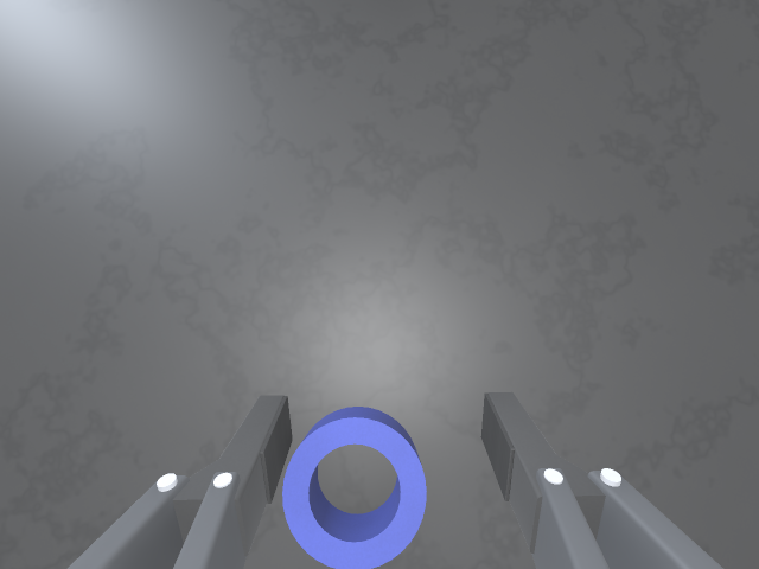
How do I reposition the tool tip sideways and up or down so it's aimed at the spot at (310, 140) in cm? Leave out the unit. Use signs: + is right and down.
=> [-3.4, -10.4]
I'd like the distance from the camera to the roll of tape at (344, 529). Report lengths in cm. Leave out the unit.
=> 13.0
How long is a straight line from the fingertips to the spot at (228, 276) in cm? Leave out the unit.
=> 8.8
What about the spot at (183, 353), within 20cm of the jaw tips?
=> Yes
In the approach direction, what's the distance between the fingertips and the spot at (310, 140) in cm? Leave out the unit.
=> 5.7
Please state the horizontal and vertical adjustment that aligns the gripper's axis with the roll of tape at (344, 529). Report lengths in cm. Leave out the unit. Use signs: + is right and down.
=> [-1.5, +3.3]
